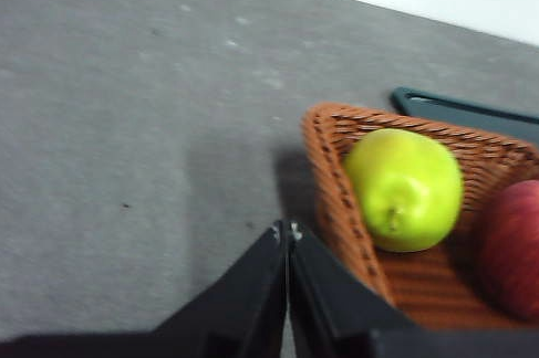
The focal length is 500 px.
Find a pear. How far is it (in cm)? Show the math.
Position in the image: (403, 189)
Edge pixels: (387, 128), (430, 246)
Size in the image = √((430 - 387)² + (246 - 128)²) = 126 px
Physical size ≈ 7.0 cm
Distance = focal length · physical size / size in the image = 500 · 7.0 / 126 = 27.8 cm
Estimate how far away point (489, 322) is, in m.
0.286
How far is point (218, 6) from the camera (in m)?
0.587
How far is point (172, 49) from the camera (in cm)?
46.3
